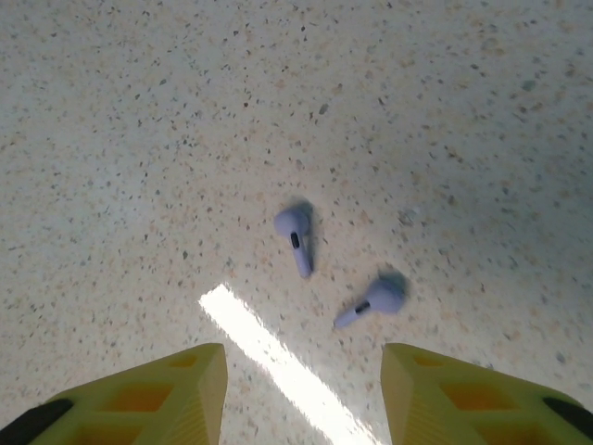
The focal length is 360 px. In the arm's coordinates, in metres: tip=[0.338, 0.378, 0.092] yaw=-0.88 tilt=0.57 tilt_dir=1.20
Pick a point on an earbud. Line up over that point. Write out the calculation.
Earbud: at (291, 222)
Spot straight below the gripper: (348, 309)
Gap right in the image ≈ -0.026 m
Gap up in the image ≈ 0.038 m
Image right, in the arm's axes = (cos(yaw), sin(yaw)) = (cos(-0.88), sin(-0.88)) = (0.637, -0.771)
Image up, in the arm's axes = (-sin(yaw), cos(yaw)) = (0.771, 0.637)
Move = gap right × image right + gap up × image up = -0.026 × (0.637, -0.771) + 0.038 × (0.771, 0.637) = (0.013, 0.044) m
Target = tip + move = (0.338, 0.378) + (0.013, 0.044) = (0.351, 0.422) m
Length of the move = √(0.013² + 0.044²) = 0.046 m
Lined up before moving (within 0.02 m)? 0.046 ≥ 0.02, so no
